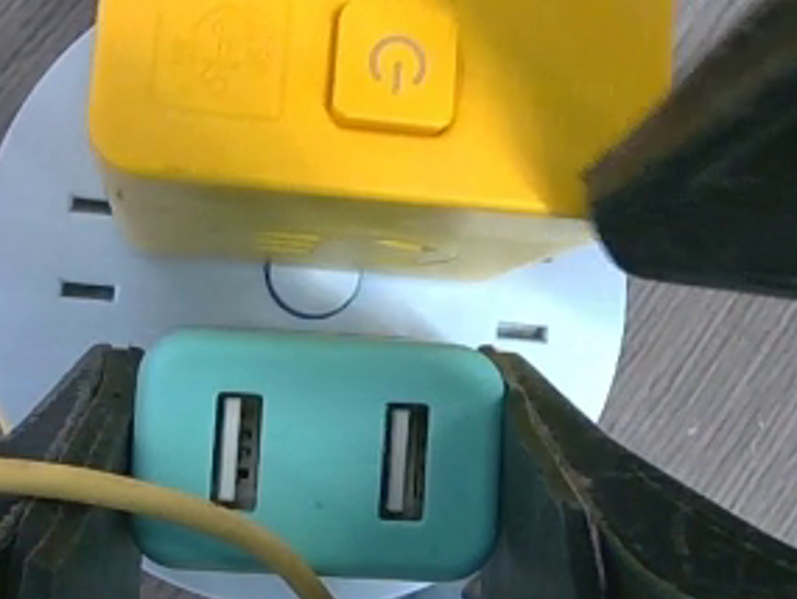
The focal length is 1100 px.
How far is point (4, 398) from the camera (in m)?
0.16
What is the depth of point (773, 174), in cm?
8.6
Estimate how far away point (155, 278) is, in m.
0.16
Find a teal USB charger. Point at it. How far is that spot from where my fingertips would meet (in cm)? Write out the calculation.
Where the fingertips would meet: pixel (313, 381), depth ~ 14.9 cm
Teal USB charger: pixel (350, 443), depth ~ 11.7 cm
Forward = object depth - fingertip depth = 11.7 - 14.9 = -3.2 cm
Right of the fingertips ~ 0.5 cm
Down from the fingertips ~ 0.3 cm
Total distance = sqrt(forward**2 + right**2 + down**2) = sqrt((-3.2)**2 + 0.5**2 + 0.3**2) = 3.3 cm
